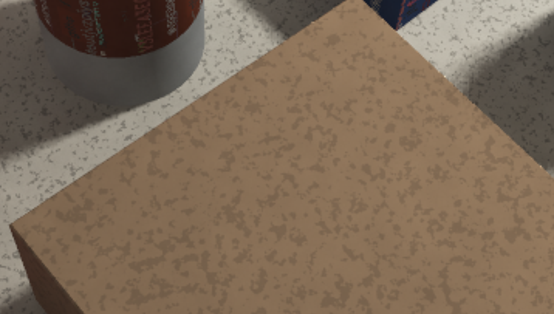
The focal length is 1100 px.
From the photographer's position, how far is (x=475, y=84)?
1.769 ft

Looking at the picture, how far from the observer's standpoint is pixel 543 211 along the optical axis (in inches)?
16.68

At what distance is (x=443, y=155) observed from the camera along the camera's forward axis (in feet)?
1.424

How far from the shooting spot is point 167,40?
0.492 meters

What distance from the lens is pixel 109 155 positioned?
1.677 ft

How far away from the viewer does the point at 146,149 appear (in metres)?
0.430

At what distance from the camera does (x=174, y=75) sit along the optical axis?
0.518 meters
